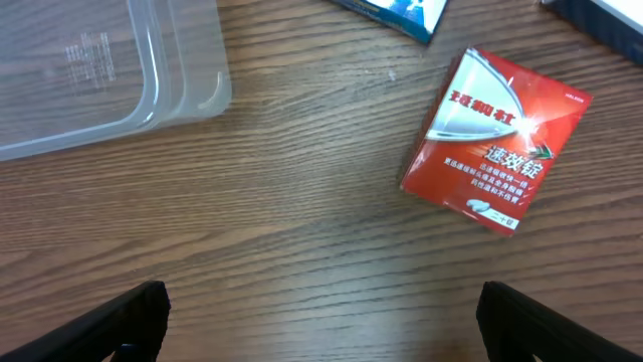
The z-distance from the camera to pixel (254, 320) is 0.264 m.
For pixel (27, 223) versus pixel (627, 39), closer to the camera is pixel (627, 39).
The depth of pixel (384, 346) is 0.247 m.
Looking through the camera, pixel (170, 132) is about 0.249 m away.
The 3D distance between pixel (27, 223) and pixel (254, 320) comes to 0.223 m.
